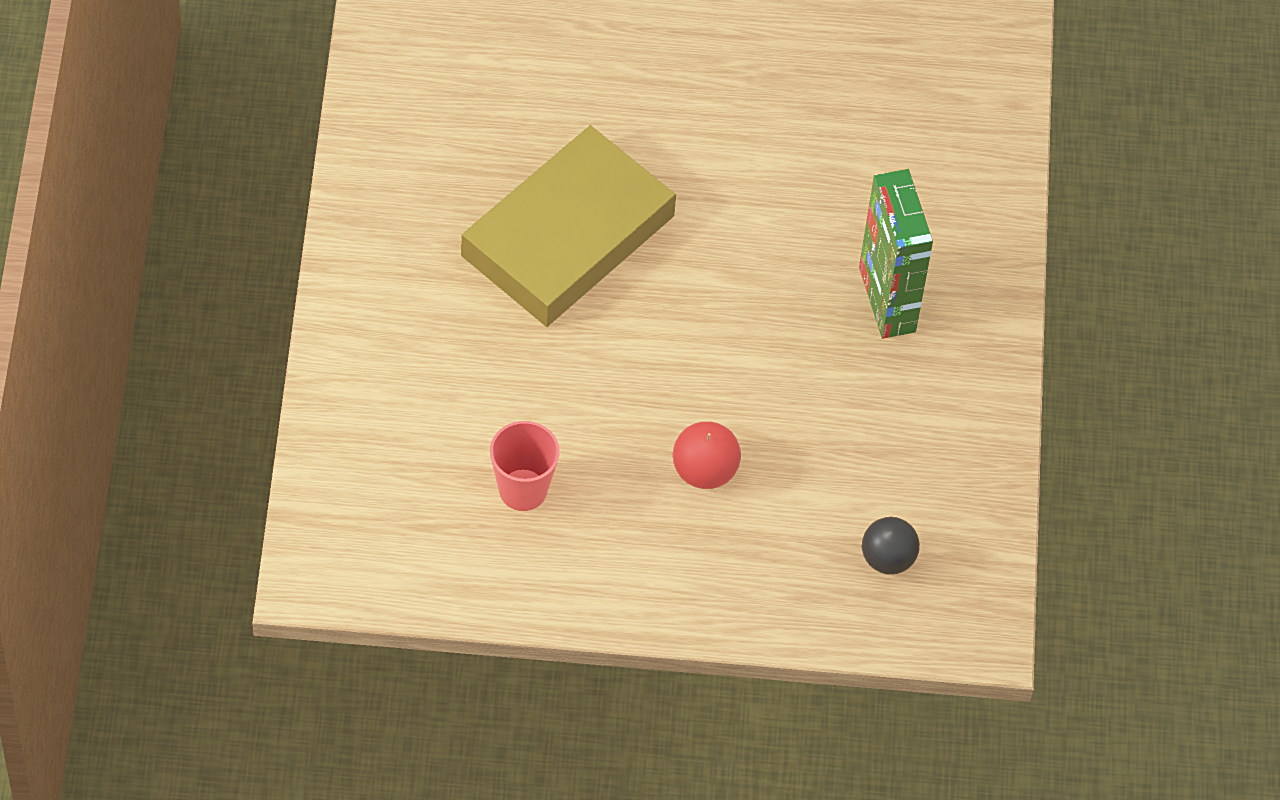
Between the cup seen at (524, 463) and the box seen at (568, 225), how far is it? Use m.
0.27
In this picture, how far from the camera is the box seen at (568, 225)? Use m.
4.35
How far away does point (785, 795) sit from the point where this was shot? Use m.
4.79
Any idea how far point (1140, 238) is from point (513, 228)? Use m.
1.12
Camera distance of point (513, 228)? Use m.
4.34
What's the z-distance of the cup seen at (524, 463) from the camera? Use m.
4.24
Could you tell me how far apart point (622, 224) and the ball seen at (890, 545) really are? Use m.
0.45
